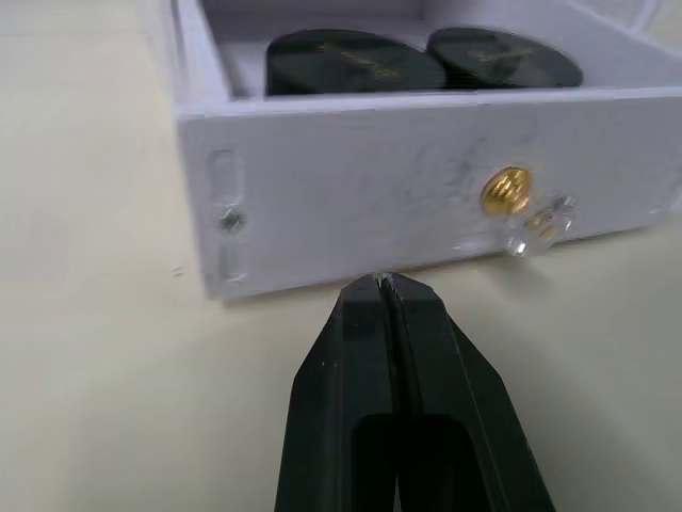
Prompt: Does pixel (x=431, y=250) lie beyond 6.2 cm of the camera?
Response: Yes

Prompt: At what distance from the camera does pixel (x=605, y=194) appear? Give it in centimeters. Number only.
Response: 11.7

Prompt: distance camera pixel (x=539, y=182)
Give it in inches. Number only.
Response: 4.1

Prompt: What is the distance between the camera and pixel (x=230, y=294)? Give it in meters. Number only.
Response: 0.098

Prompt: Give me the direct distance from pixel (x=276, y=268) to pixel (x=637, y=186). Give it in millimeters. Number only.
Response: 105

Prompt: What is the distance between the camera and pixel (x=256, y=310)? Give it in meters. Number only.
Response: 0.101

